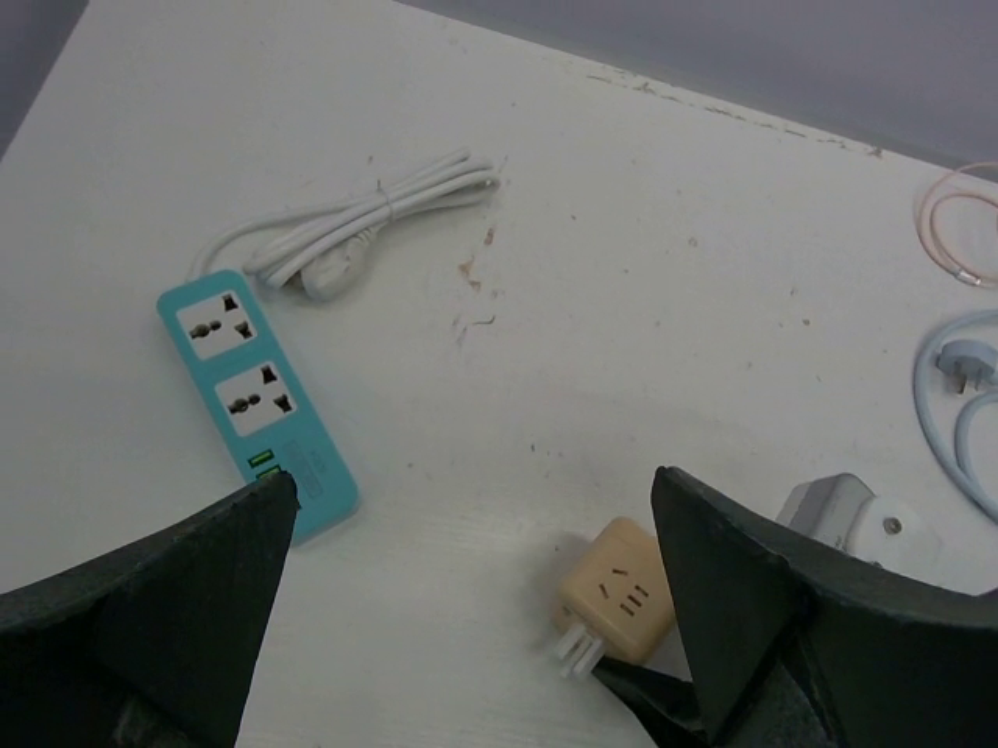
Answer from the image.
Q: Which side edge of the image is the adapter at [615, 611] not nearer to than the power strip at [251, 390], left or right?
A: left
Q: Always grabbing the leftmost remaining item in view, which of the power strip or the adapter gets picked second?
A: the adapter
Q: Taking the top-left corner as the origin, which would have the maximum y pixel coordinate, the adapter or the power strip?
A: the adapter
